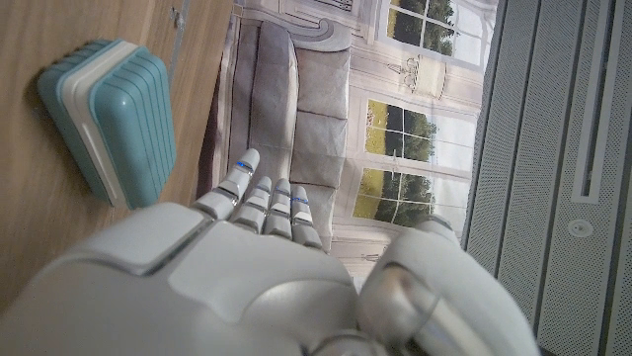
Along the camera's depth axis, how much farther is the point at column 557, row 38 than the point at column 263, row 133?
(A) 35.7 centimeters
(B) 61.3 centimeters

B

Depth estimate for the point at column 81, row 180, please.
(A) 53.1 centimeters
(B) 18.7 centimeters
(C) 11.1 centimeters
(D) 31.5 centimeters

B

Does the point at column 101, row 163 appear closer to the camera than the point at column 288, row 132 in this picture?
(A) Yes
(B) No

A

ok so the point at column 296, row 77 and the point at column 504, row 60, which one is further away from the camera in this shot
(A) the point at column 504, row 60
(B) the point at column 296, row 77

A

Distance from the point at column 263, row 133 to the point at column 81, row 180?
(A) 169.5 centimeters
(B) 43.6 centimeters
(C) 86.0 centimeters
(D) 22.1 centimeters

B

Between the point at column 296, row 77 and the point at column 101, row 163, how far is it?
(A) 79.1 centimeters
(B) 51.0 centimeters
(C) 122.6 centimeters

B

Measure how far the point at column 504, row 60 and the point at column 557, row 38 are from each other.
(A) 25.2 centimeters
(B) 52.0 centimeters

A

